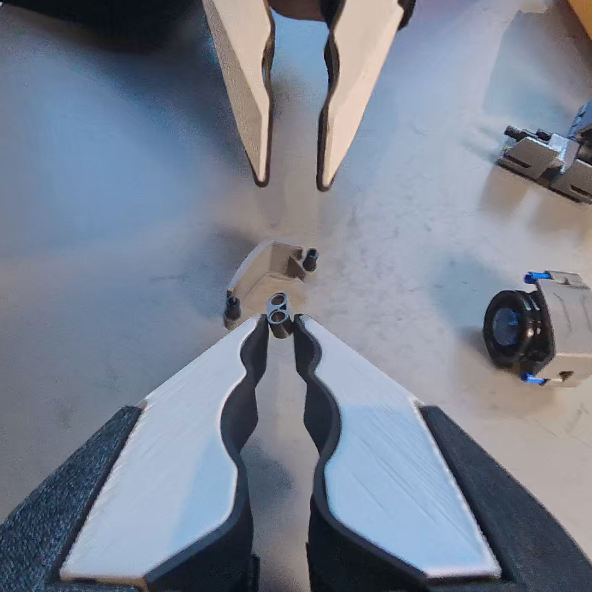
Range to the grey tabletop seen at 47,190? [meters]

0.215 m

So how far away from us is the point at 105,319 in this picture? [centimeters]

18.0 cm

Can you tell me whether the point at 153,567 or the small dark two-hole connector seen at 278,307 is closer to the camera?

the point at 153,567

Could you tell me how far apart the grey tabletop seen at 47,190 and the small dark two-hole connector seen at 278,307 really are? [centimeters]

14.0 cm

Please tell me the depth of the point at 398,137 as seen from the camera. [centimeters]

27.2 cm

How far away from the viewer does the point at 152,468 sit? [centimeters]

7.5 cm

